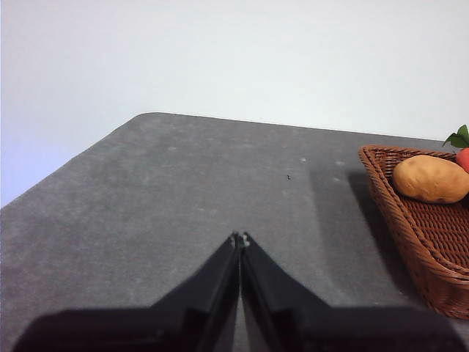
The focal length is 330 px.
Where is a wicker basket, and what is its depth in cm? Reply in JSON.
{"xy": [429, 225], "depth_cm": 40.7}
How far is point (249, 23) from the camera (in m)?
0.675
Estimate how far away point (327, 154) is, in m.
0.621
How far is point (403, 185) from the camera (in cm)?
45.1
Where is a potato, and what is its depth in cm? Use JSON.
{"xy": [427, 179], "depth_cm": 43.2}
